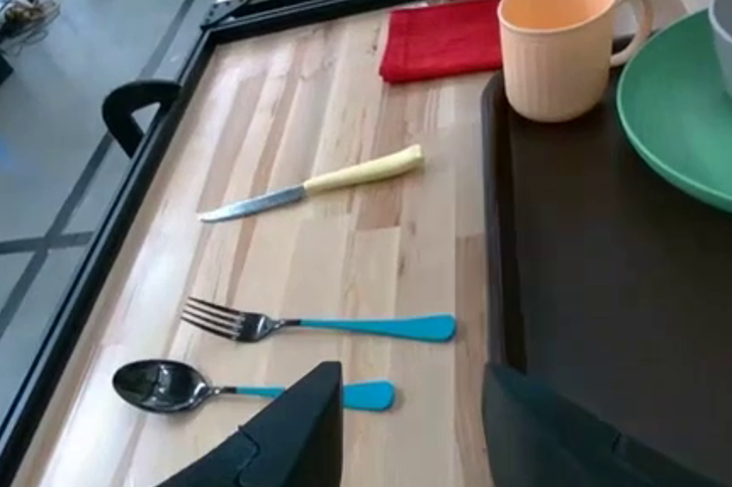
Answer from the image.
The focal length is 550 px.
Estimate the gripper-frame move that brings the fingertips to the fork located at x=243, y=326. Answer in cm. left 10.7, down 10.7, forward 28.5
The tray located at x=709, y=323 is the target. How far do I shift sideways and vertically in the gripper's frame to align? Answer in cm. right 18.8, down 6.9
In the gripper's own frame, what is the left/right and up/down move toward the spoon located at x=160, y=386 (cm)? left 15.7, down 13.3
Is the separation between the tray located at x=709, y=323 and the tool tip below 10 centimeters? no
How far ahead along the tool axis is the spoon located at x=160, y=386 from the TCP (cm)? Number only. 24.1
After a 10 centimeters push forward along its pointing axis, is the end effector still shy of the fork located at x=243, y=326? yes
